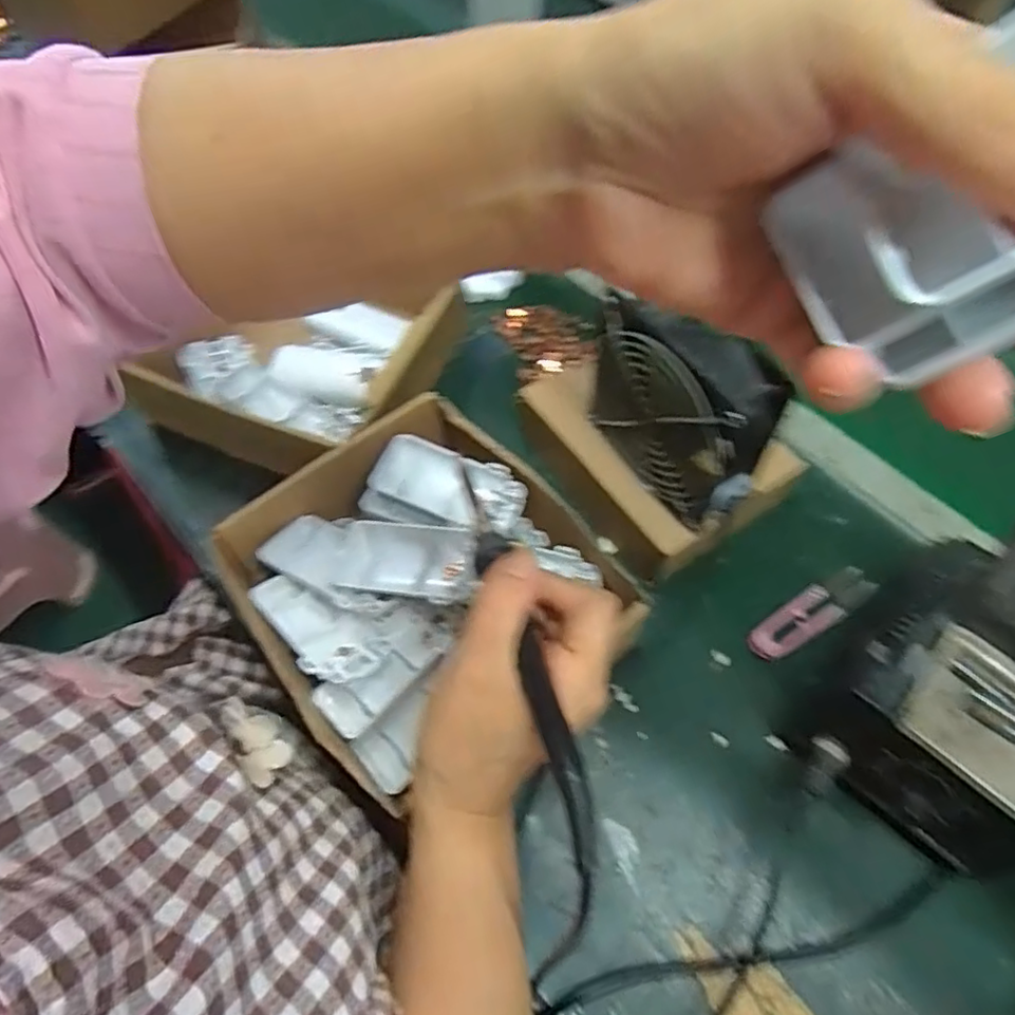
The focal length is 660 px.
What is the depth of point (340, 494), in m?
0.39
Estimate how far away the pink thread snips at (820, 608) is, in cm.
44.7
